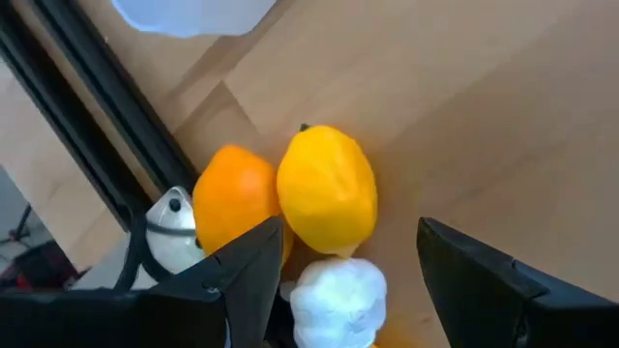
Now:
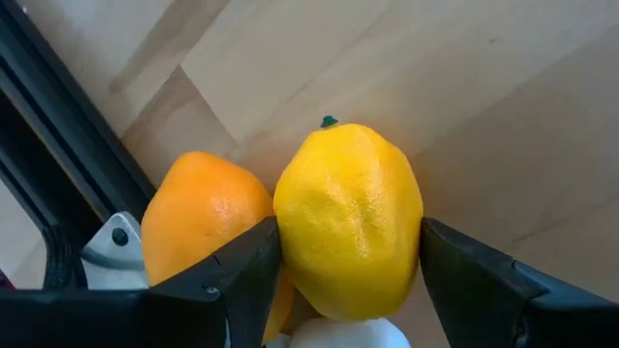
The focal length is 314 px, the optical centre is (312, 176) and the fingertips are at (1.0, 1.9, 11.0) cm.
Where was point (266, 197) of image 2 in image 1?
[274, 178]
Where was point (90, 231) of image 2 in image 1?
[150, 201]
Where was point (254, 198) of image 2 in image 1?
[267, 180]
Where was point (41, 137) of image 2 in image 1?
[117, 136]
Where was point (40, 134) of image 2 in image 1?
[118, 134]
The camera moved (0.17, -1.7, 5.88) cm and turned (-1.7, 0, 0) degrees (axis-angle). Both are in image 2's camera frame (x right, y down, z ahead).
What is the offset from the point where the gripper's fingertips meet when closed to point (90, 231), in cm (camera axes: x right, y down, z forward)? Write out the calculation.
In image 1: (150, 201)
Lens distortion: small
With the camera's turn undone = (150, 201) rotated by (1.7, 0, 0) degrees = (150, 192)
Disparity in x = 150 - 90 = 60 px
Pixels from centre = 150 - 312 = -162 px
Depth = (focal length × move right - pixels from centre × move ahead) / disparity = (314 × 0.17 - (-162) × 5.88) / 60 = (53.38 - (-952.56)) / 60 = 1005.94 / 60 = 16.8 cm
Right of the camera = (x - centre x) × depth / focal length = (90 - 312) × 16.8 / 314 = -11.9 cm
Down from the camera = (y - centre y) × depth / focal length = (231 - 176) × 16.8 / 314 = 2.9 cm
From the fingertips = (right, down, depth) - fingertips = (-11.9, 2.9, 16.8) - (1.0, 1.9, 11.0) = (-12.9, 1.0, 5.8) cm
Would the fingertips close on that exact spot? no
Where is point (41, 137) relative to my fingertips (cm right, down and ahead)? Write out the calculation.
In image 1: (117, 136)
Lens distortion: small
With the camera's turn undone = (117, 136) rotated by (1.7, 0, 0) degrees = (116, 126)
Disparity in x = 116 - 41 = 75 px
Pixels from centre = 116 - 312 = -196 px
Depth = (focal length × move right - pixels from centre × move ahead) / disparity = (314 × 0.17 - (-196) × 5.88) / 75 = (53.38 - (-1152.48)) / 75 = 1205.86 / 75 = 16.1 cm
Right of the camera ≈ -14.1 cm
Down from the camera ≈ -2.0 cm
From the fingertips = (right, down, depth) - fingertips = (-14.1, -2.0, 16.1) - (1.0, 1.9, 11.0) = (-15.1, -3.9, 5.1) cm
Would the fingertips close on that exact spot? no
